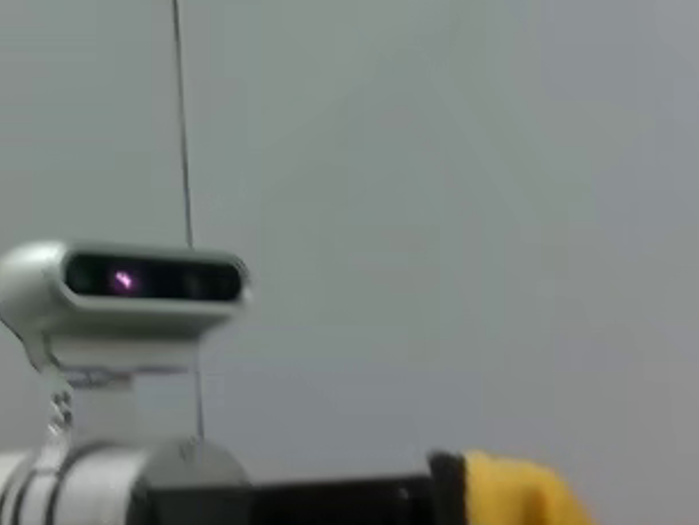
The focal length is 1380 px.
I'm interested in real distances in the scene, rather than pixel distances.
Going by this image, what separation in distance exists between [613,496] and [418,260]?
19.4cm

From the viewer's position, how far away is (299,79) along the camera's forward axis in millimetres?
915

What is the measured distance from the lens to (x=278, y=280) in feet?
2.87

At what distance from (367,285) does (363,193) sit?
6.2cm

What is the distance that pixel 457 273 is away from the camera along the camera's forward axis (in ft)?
3.00

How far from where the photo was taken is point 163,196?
86.4 cm

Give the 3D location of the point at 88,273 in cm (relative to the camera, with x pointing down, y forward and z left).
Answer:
(0.5, 57.4, 10.9)

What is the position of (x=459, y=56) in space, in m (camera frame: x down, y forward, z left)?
(-0.143, 0.959, -0.076)

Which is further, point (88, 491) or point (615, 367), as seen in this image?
point (615, 367)

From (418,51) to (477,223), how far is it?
0.13m

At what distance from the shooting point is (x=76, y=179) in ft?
2.79

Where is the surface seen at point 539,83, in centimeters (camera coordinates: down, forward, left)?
(-12.5, 97.3, -13.3)

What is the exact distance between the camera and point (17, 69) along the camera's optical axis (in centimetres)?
85.3

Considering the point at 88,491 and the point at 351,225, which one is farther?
the point at 351,225

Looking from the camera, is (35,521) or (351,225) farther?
(351,225)

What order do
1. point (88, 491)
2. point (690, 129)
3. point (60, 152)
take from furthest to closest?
1. point (690, 129)
2. point (60, 152)
3. point (88, 491)

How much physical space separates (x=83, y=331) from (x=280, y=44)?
383 mm

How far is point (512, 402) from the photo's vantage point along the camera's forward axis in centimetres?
90.4

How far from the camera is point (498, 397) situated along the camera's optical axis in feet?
2.96

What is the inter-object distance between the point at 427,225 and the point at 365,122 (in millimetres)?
80

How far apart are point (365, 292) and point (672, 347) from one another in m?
0.22

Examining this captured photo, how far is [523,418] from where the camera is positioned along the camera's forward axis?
90.4 centimetres

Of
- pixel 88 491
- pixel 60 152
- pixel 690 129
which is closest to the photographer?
pixel 88 491
